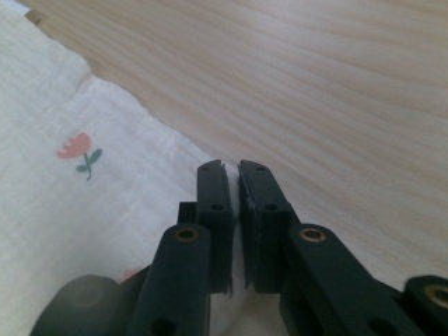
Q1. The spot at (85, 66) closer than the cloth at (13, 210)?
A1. no

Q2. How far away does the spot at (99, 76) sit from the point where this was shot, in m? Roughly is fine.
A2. 0.17

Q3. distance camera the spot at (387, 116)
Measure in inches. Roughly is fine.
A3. 5

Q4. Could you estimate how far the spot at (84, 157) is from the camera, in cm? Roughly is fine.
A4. 14

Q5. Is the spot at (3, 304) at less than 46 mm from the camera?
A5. no

